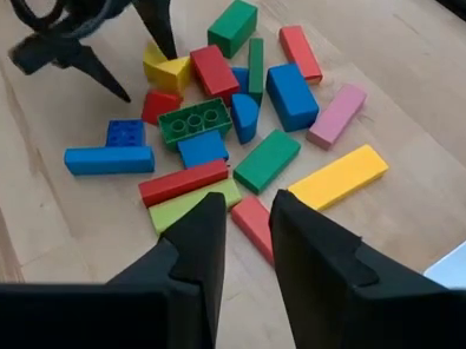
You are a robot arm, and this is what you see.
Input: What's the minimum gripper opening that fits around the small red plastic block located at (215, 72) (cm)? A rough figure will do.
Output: 3 cm
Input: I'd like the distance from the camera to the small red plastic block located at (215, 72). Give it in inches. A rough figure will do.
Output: 15 in
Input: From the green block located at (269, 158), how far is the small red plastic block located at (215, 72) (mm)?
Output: 102 mm
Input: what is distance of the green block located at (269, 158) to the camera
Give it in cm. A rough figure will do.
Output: 34 cm
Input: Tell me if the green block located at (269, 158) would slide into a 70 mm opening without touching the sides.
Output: yes
